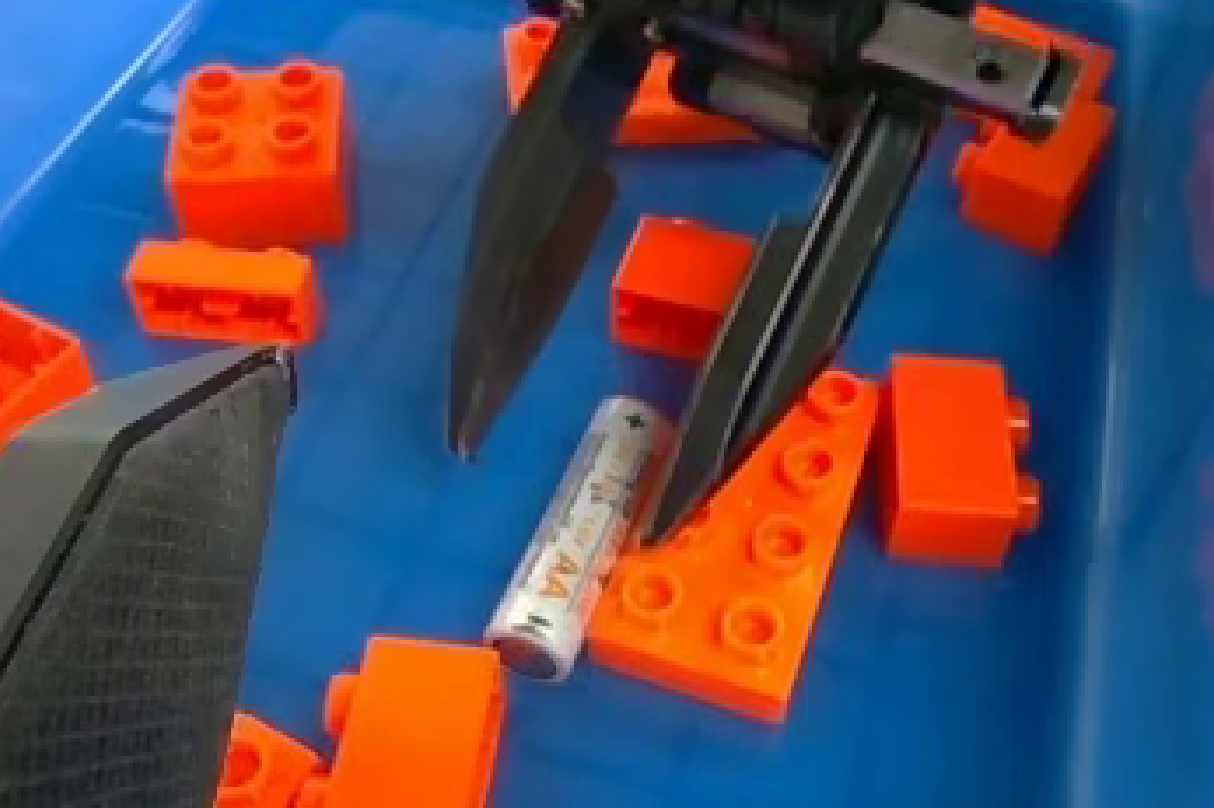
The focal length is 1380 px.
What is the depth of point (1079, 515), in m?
0.22
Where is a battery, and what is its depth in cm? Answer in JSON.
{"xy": [537, 631], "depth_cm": 20.0}
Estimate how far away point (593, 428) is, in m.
0.23
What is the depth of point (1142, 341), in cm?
23.1
